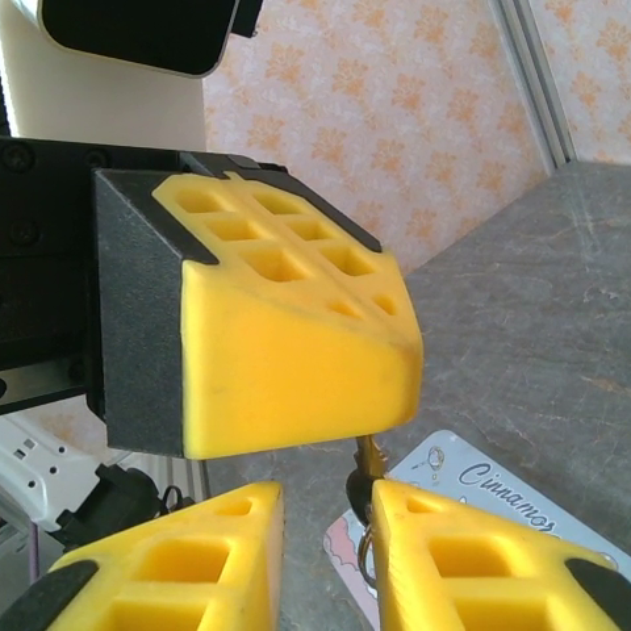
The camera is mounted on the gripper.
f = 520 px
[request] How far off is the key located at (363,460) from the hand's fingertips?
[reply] 1.0 cm
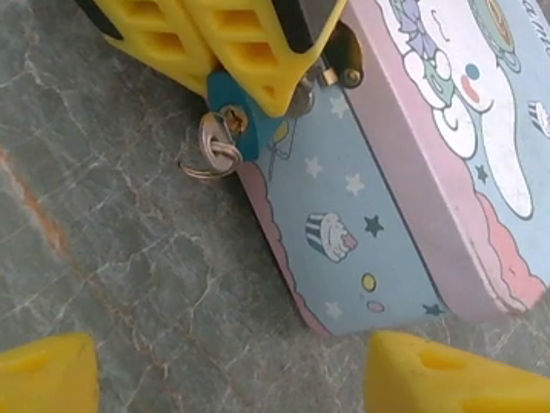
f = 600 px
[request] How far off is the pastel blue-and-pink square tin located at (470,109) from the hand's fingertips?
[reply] 12.4 cm
